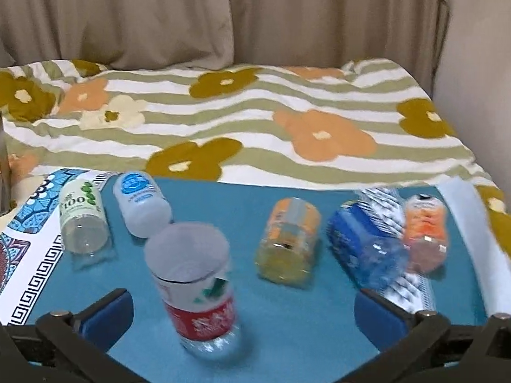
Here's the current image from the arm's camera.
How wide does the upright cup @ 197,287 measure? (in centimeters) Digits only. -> 5.2
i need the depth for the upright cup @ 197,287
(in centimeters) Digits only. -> 23.1
